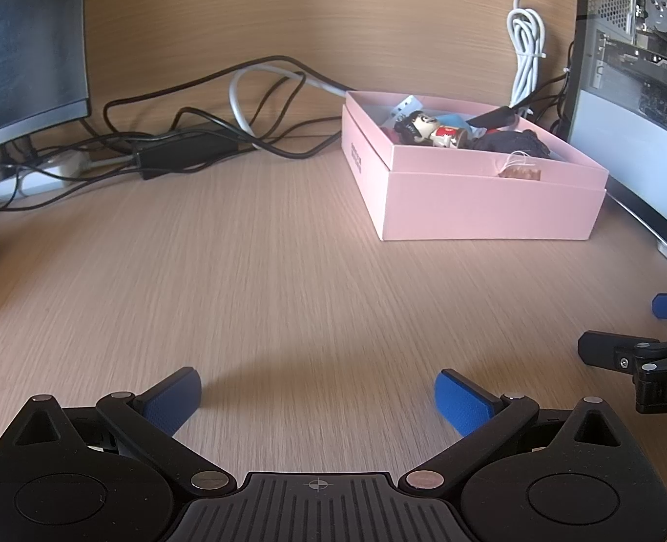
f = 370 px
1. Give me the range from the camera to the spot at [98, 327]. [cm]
16.9
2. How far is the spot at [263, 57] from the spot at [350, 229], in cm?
21.7
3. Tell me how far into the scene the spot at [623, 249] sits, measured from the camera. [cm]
25.6
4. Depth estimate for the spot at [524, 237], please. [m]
0.249
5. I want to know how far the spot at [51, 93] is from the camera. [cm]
21.1
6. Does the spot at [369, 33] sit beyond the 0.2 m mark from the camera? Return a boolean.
True
